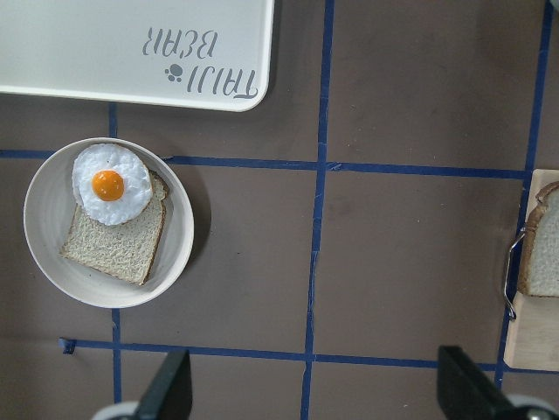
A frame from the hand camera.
| lateral move to align with the plate seen at (49, 206) | left by 11.3 inches |
| move to the tray seen at (177, 52) in tool frame | left by 5.1 inches, up by 7.9 inches, forward by 12.6 inches |
| lateral correction for the bread seen at (538, 276) | right |
| remaining stroke from the jaw tips to the plate seen at (49, 206) | 12.6 inches |
| TCP to the bread seen at (538, 276) along tool axis | 11.5 inches |
| wrist-cam vertical offset from the tool axis to the plate seen at (49, 206) | up by 1.1 inches |
